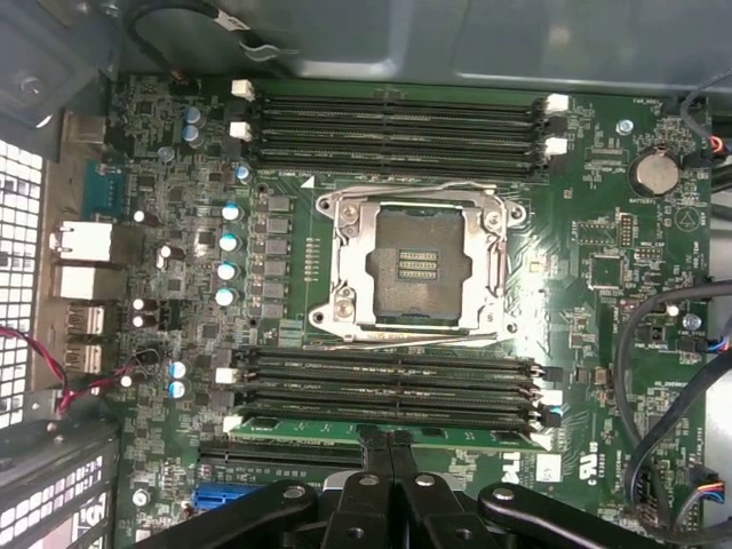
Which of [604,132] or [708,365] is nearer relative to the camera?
[708,365]

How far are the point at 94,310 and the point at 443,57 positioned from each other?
201 millimetres

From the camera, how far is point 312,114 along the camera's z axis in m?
0.225

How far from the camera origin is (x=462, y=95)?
0.224m

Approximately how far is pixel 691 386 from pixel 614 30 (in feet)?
0.504

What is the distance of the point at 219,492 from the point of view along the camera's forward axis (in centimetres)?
21.5

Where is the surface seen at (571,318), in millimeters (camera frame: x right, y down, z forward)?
(101, 19, 221)

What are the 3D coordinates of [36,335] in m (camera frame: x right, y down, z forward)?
(-0.141, 0.024, 0.190)

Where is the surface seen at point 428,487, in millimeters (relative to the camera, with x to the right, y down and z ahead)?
(14, 47, 100)

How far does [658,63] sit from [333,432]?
0.719 ft

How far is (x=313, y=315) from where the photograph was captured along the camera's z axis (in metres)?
0.222

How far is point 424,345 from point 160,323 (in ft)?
0.422

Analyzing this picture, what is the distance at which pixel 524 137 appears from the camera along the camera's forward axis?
0.220 meters

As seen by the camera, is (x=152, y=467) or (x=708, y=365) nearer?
(x=708, y=365)

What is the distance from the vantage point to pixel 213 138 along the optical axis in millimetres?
229

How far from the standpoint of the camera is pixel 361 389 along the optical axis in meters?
0.219

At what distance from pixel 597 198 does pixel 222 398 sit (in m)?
0.205

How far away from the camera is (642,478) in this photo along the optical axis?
8.20 inches

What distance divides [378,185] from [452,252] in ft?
0.162

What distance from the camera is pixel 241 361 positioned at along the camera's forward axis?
213 millimetres
